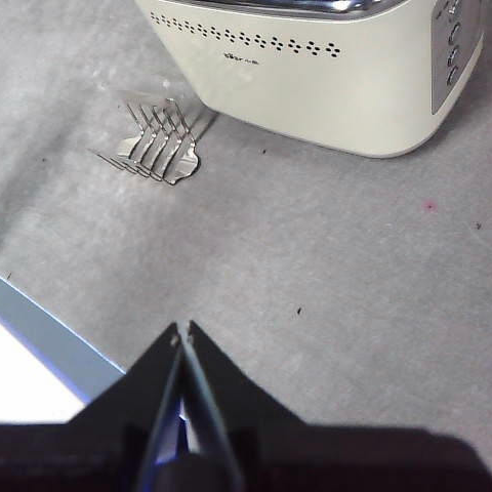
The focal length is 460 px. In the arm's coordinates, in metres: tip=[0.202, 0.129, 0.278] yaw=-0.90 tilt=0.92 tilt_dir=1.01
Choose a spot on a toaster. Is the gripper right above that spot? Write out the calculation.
Toaster: pixel (329, 72)
Where the gripper would land: (324, 440)
Error right in the picture ≈ 0.049 m
Error up in the picture ≈ 0.218 m
Picture right, in the arm's axes = (cos(yaw), sin(yaw)) = (cos(-0.90), sin(-0.90)) = (0.622, -0.783)
Picture up, in the arm's axes = (-sin(yaw), cos(yaw)) = (0.783, 0.622)
Move = error right × picture right + error up × picture up = 0.049 × (0.622, -0.783) + 0.218 × (0.783, 0.622) = (0.201, 0.097) m
New position = tip + move = (0.202, 0.129) + (0.201, 0.097) = (0.403, 0.226) m
Length of the move = √(0.201² + 0.097²) = 0.223 m
Lined up (within 0.02 m)? 0.223 ≥ 0.02, so no
